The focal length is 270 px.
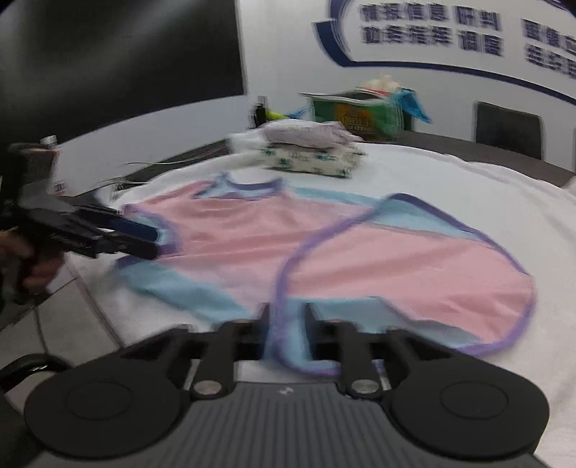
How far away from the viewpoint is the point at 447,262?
0.223 meters

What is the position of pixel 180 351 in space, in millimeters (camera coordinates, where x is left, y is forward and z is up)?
(34, 74, -33)

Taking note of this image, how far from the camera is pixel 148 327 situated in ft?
0.639

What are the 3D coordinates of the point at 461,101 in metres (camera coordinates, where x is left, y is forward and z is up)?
(-1.549, 1.788, 1.280)

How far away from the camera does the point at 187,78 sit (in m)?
1.936

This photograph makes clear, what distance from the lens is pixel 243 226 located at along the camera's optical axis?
32.0cm

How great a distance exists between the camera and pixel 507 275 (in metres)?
0.196

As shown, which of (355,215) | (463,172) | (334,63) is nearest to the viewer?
(355,215)

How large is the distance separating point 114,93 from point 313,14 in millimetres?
2169

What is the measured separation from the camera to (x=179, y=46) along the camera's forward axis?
1.745 metres

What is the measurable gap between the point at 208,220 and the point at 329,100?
0.616m

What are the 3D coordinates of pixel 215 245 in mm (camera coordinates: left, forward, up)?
(78, 283, -1)

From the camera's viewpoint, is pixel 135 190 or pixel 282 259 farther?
pixel 135 190

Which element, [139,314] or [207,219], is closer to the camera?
[139,314]

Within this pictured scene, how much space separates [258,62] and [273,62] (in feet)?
0.800

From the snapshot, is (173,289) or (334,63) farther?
(334,63)

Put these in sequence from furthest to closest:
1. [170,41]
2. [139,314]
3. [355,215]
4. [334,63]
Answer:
[334,63] > [170,41] > [355,215] > [139,314]

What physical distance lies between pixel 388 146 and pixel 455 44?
2177 millimetres

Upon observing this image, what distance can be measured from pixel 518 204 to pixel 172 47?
253.4 cm

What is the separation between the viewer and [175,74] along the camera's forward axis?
183.1 cm

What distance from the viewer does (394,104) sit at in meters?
0.707

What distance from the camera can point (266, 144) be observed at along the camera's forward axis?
0.521 m

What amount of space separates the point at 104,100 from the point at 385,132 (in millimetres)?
1952
